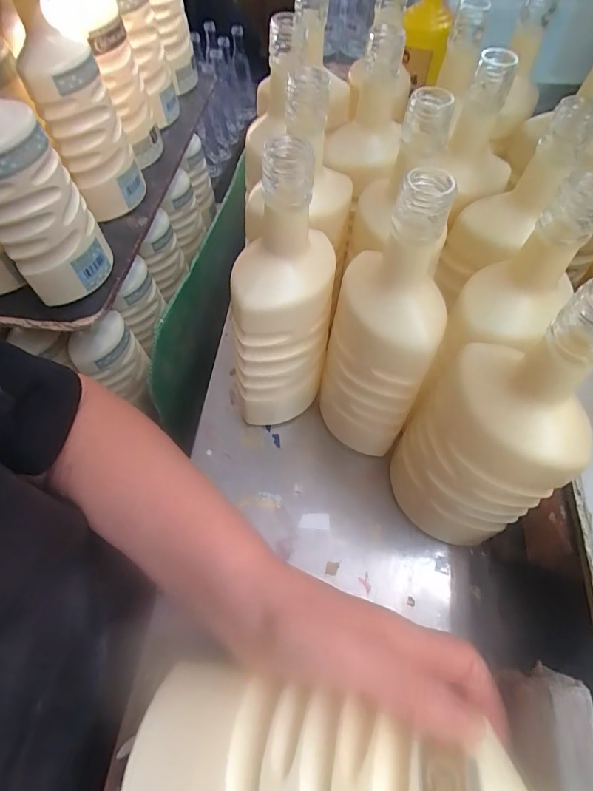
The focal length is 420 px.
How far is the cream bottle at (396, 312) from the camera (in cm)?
33.5
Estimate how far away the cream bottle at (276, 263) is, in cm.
34.1
